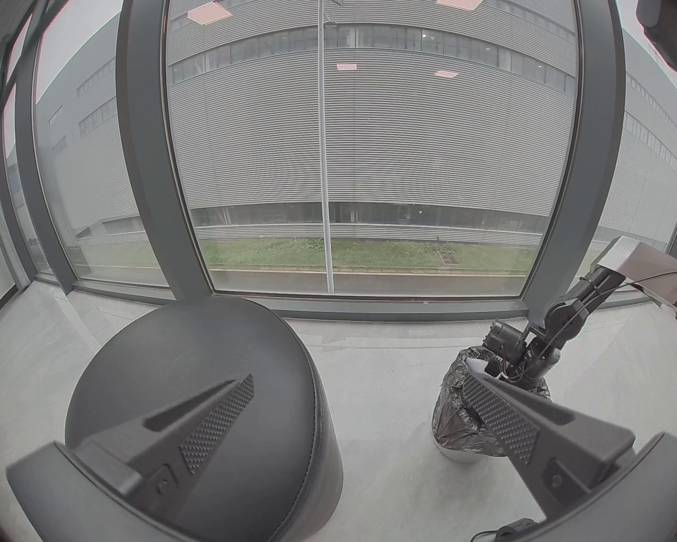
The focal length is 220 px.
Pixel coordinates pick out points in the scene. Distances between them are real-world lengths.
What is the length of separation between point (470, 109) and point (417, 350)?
0.80 meters

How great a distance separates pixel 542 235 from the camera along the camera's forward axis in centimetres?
65.6

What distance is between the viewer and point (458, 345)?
0.71 metres

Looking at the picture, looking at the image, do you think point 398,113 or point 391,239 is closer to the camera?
point 398,113

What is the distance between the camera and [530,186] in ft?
1.90

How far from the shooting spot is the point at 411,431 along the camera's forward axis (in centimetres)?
49.1

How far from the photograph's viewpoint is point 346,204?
0.70m

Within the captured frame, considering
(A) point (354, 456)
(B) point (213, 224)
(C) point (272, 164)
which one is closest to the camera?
(A) point (354, 456)

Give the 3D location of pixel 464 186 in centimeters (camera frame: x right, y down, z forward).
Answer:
(40.8, -27.5, 62.3)

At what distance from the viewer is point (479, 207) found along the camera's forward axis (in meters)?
0.65

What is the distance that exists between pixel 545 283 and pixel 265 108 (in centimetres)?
118.6

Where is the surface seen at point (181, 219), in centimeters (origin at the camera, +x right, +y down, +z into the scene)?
(-60.1, -19.3, 73.7)

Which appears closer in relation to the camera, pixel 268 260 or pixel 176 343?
pixel 176 343

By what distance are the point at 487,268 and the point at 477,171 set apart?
394 mm

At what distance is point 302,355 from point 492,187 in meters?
0.77

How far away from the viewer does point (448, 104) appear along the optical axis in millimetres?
498

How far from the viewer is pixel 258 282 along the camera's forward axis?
0.91 m

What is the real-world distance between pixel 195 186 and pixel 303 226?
44.0 cm

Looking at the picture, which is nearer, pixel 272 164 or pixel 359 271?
pixel 272 164

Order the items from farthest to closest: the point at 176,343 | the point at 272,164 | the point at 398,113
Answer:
the point at 272,164
the point at 398,113
the point at 176,343

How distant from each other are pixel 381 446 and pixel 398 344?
34.8cm

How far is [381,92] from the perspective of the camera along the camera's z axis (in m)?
0.51

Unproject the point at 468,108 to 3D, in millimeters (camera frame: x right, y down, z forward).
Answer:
(377, -485, 491)
